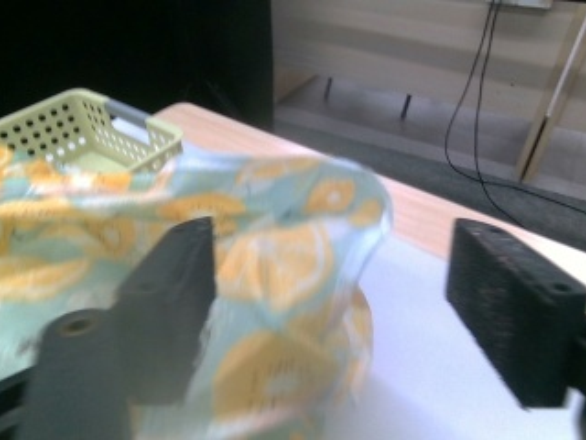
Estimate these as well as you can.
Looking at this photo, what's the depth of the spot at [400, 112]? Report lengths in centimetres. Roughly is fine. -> ~181 cm
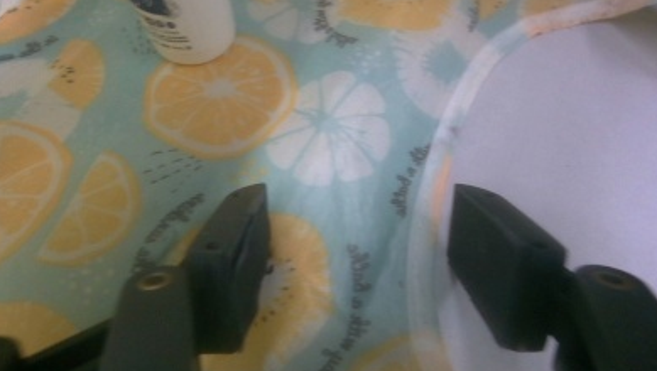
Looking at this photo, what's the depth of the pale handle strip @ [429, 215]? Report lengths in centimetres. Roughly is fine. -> ~10 cm
